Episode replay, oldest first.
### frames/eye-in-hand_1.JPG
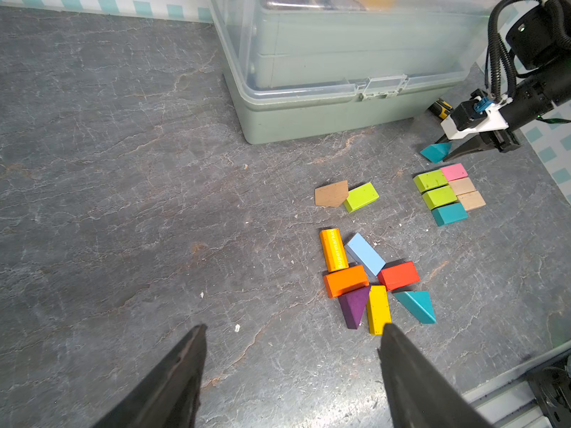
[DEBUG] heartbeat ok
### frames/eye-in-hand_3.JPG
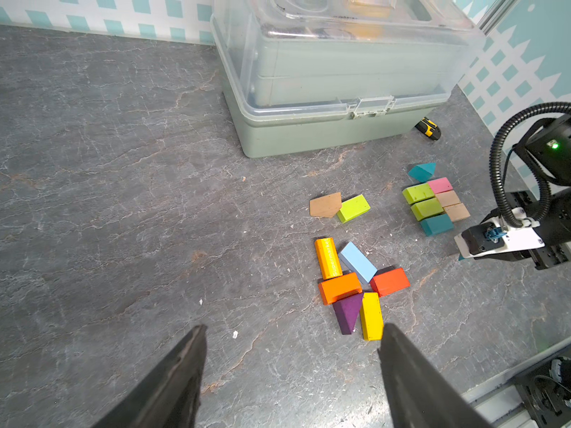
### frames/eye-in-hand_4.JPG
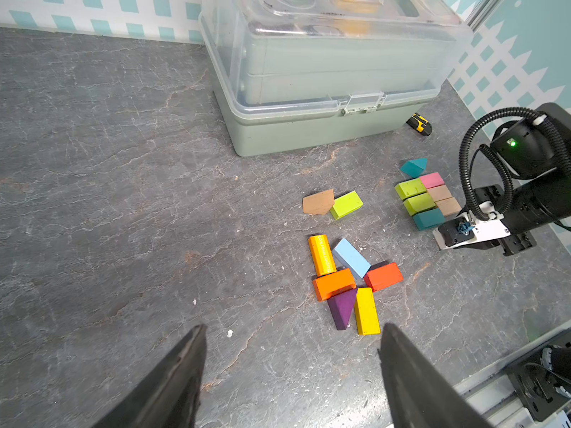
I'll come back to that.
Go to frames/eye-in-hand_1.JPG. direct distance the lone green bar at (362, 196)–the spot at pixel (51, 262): 16.8 inches
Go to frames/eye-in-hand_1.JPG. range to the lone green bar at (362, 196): 15.5 inches
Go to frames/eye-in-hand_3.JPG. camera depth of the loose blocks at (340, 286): 13.9 inches
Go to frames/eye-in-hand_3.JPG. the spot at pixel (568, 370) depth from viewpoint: 14.2 inches
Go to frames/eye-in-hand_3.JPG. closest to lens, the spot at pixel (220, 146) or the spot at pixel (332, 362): The spot at pixel (332, 362)
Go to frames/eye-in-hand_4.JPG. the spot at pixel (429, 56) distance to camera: 15.2 inches
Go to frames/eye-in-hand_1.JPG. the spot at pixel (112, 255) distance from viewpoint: 12.2 inches
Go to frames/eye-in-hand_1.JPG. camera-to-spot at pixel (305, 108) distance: 13.5 inches
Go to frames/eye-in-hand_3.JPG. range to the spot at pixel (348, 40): 11.5 inches
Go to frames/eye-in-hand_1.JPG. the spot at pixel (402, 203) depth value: 16.8 inches
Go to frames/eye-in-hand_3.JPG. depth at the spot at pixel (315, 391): 12.0 inches
